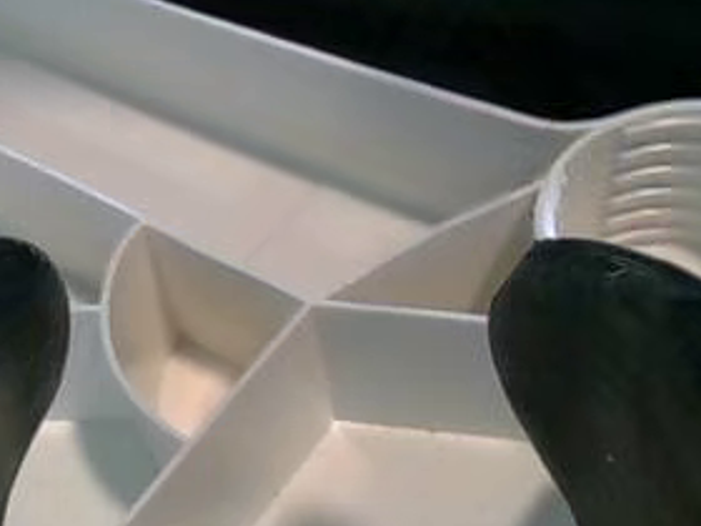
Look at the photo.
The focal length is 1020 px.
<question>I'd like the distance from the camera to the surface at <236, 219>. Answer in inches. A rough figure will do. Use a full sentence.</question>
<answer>The distance between the camera and the surface at <236, 219> comes out to 8 inches.</answer>
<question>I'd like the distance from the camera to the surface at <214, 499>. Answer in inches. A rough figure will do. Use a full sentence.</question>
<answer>The distance between the camera and the surface at <214, 499> comes out to 6 inches.</answer>
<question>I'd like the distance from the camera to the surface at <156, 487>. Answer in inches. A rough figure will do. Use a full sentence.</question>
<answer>The distance between the camera and the surface at <156, 487> comes out to 5 inches.</answer>
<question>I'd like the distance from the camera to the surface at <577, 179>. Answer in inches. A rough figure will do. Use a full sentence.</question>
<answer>The distance between the camera and the surface at <577, 179> comes out to 7 inches.</answer>
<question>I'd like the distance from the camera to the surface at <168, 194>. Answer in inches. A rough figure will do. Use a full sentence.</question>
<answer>The distance between the camera and the surface at <168, 194> comes out to 8 inches.</answer>
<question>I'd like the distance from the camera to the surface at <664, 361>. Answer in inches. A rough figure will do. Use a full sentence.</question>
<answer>The distance between the camera and the surface at <664, 361> comes out to 3 inches.</answer>
